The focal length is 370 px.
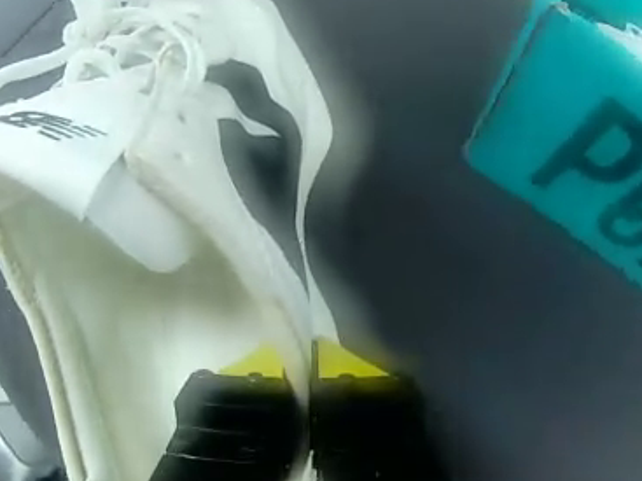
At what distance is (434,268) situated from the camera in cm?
24.6

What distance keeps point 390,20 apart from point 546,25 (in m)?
0.219

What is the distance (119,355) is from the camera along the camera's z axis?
0.512ft

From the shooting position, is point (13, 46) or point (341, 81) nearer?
point (341, 81)

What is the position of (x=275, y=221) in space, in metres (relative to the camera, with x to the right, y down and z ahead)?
(-0.028, -0.012, 0.222)

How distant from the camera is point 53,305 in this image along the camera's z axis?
0.476ft

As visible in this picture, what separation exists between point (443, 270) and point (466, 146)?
0.319ft

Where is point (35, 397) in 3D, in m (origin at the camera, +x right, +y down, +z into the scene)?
(-0.236, 0.142, 0.222)

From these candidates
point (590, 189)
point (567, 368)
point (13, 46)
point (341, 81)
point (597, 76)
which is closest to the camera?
point (597, 76)

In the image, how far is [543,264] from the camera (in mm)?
243

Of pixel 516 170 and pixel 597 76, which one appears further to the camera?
pixel 516 170

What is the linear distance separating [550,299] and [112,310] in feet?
0.921

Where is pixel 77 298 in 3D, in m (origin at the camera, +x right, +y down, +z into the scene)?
(-0.116, 0.031, 0.149)

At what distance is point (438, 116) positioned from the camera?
0.279m

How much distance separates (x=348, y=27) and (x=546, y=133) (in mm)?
216

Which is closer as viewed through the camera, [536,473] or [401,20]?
[536,473]

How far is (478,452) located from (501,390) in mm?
46

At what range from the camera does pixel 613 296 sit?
0.762 feet

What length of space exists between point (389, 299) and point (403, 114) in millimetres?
147

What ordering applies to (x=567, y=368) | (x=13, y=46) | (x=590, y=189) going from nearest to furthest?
(x=590, y=189), (x=567, y=368), (x=13, y=46)

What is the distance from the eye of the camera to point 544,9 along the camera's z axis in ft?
0.408

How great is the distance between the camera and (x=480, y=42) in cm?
30.1

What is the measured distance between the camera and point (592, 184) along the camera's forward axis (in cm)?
19.0
